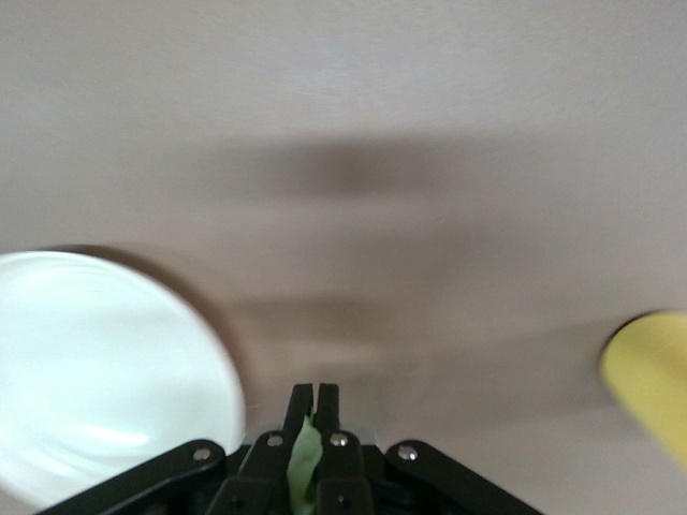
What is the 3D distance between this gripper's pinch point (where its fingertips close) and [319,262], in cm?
10.1

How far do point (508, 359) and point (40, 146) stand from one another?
0.999 feet

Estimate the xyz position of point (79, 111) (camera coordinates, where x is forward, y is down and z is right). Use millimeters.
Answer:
(226, -82, -146)

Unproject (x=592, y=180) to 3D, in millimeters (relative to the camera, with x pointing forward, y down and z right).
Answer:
(223, -42, 133)

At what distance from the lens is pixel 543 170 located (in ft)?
0.731

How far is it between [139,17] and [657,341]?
32.5cm

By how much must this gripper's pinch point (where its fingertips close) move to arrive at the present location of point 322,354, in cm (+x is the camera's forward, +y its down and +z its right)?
(10.1, 0.1, -0.4)

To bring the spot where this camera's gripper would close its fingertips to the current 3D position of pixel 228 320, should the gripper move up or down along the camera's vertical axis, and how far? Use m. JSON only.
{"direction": "up", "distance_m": 0.021}

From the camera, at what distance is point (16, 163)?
23.7 cm

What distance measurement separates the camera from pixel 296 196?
0.235 meters

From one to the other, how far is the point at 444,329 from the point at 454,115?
0.125 meters

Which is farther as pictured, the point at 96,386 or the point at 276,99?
the point at 96,386

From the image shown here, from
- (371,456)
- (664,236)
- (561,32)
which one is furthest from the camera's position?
(664,236)

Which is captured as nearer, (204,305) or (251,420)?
(204,305)

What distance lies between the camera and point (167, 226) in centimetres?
24.4

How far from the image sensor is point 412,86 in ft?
0.701

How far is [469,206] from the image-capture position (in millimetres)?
231

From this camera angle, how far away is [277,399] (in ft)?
0.913

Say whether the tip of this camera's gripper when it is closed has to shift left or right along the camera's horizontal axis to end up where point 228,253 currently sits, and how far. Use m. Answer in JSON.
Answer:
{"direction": "left", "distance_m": 0.059}

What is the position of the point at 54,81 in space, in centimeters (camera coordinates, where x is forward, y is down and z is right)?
(22.2, -9.6, -15.8)

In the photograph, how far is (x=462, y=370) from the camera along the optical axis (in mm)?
263

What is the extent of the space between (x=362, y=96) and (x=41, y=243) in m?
0.212

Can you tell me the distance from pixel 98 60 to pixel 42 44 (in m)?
0.030

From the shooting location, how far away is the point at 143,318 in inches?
10.07

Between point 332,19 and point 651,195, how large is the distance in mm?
194

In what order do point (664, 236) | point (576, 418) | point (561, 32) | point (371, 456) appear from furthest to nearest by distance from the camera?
1. point (576, 418)
2. point (664, 236)
3. point (561, 32)
4. point (371, 456)

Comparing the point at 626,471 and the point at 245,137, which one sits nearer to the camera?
the point at 245,137
